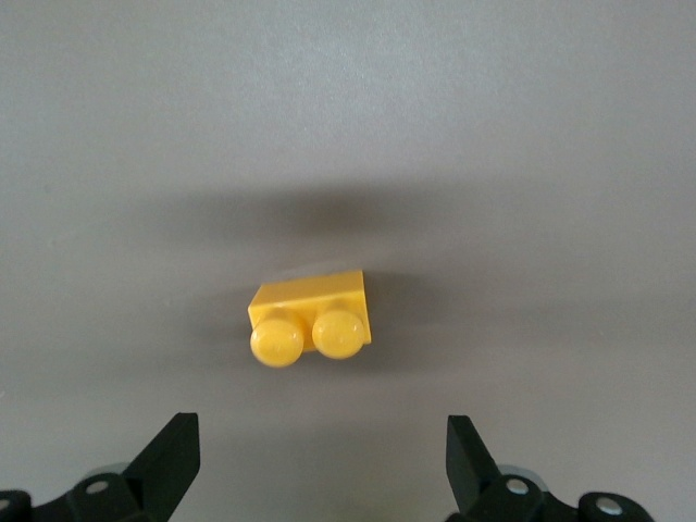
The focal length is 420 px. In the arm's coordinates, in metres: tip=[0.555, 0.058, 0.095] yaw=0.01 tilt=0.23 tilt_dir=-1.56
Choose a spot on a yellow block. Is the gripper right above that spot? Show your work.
Yellow block: at (308, 314)
Where the gripper would land: (331, 349)
Error right in the picture: about -0.013 m
Error up in the picture: about 0.013 m
Picture right, in the arm's axes = (cos(yaw), sin(yaw)) = (cos(0.01), sin(0.01)) = (1.000, 0.010)
Picture up, in the arm's axes = (-sin(yaw), cos(yaw)) = (-0.010, 1.000)
Move = error right * picture right + error up * picture up = -0.013 * (1.000, 0.010) + 0.013 * (-0.010, 1.000) = (-0.013, 0.013) m
Target = tip + move = (0.555, 0.058) + (-0.013, 0.013) = (0.542, 0.071) m
Distance to move = sqrt((-0.013)^2 + 0.013^2) = 0.018 m
Lined up (within 0.02 m)? 0.018 < 0.02, so yes
